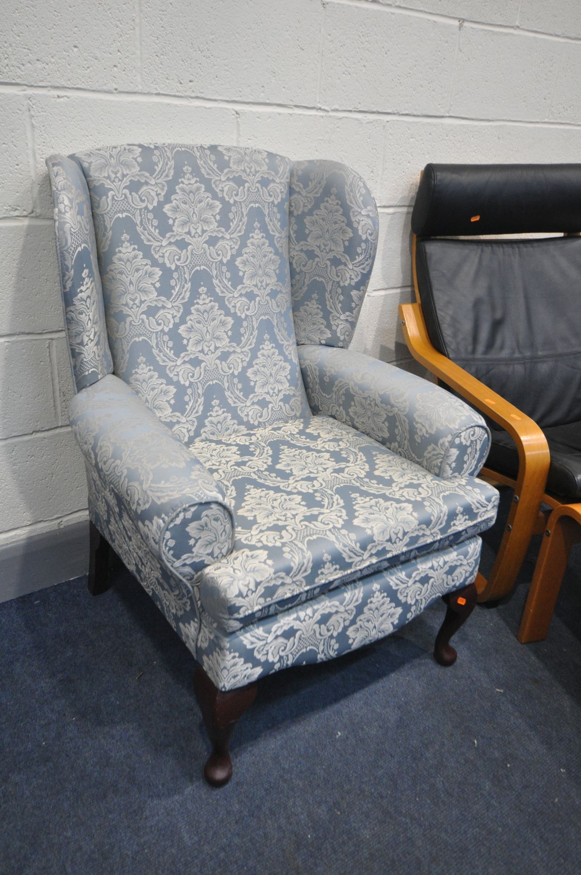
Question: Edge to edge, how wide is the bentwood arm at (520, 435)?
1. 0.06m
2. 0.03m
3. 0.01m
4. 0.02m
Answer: 1. 0.06m

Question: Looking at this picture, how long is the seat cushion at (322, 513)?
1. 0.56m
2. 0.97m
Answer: 1. 0.56m

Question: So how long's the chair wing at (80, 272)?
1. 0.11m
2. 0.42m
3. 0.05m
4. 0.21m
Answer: 2. 0.42m

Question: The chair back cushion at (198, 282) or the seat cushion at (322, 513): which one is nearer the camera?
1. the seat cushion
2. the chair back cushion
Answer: 1. the seat cushion

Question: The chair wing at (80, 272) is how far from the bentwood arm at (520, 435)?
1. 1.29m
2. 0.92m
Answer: 2. 0.92m

